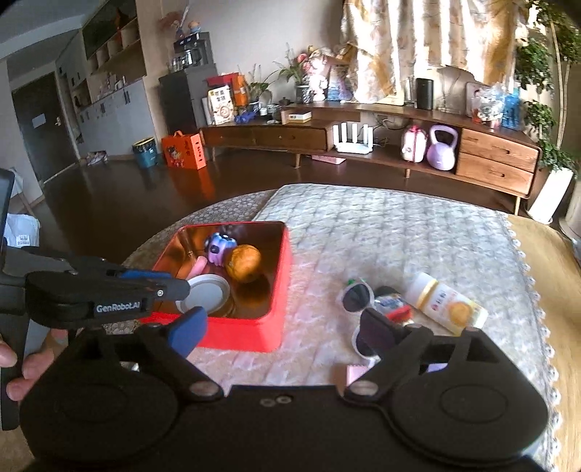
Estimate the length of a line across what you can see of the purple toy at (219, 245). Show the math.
True span ≈ 4.7 cm
Endpoints: (209, 261), (226, 235)
Span in pixels = sqrt((226 - 209)^2 + (261 - 235)^2) = 31 px
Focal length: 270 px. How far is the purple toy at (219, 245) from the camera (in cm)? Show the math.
Distance from the camera = focal length * true span / span in pixels = 270 * 4.7 / 31 = 40.9 cm
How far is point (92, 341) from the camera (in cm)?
7.0
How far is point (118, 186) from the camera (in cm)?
235.4
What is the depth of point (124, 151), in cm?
296.2
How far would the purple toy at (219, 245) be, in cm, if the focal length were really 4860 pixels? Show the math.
Distance from the camera = focal length * true span / span in pixels = 4860 * 4.7 / 31 = 736.8 cm
